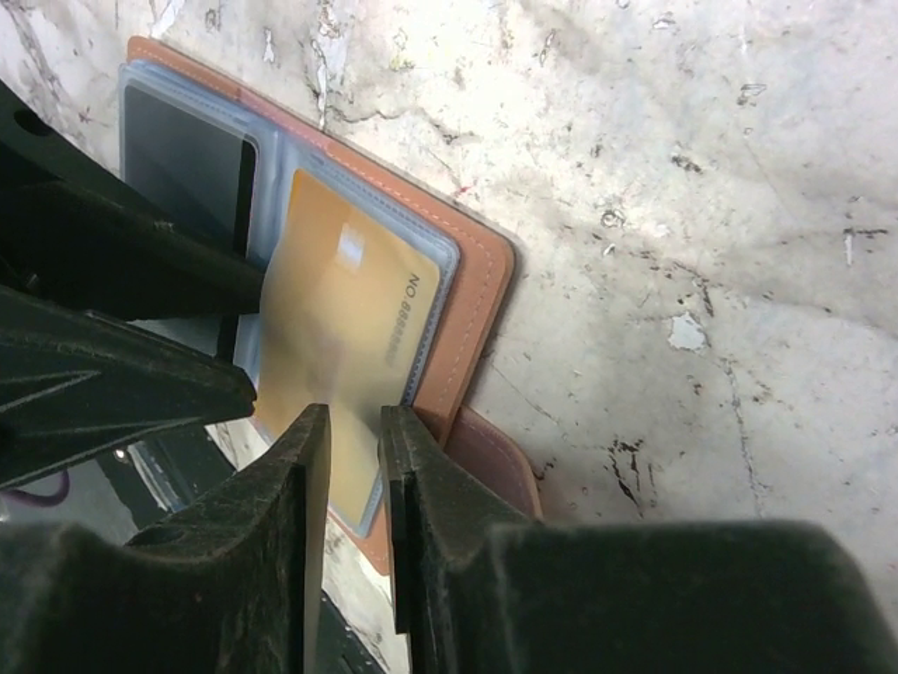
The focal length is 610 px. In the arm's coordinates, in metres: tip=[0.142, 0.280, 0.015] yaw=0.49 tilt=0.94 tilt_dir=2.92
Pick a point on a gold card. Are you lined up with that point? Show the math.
Gold card: at (351, 281)
Going straight down, the gripper lands at: (376, 409)
Gap right in the image ~ -0.009 m
Gap up in the image ~ 0.031 m
Image right, in the arm's axes = (cos(yaw), sin(yaw)) = (cos(0.49), sin(0.49)) = (0.882, 0.471)
Image up, in the arm's axes = (-sin(yaw), cos(yaw)) = (-0.471, 0.882)
Move = gap right * image right + gap up * image up = -0.009 * (0.882, 0.471) + 0.031 * (-0.471, 0.882) = (-0.023, 0.023) m
New position = tip + move = (0.142, 0.280) + (-0.023, 0.023) = (0.119, 0.303) m
Length of the move = sqrt((-0.023)**2 + 0.023**2) = 0.033 m
Lined up (within 0.02 m)? 0.033 >= 0.02, so no
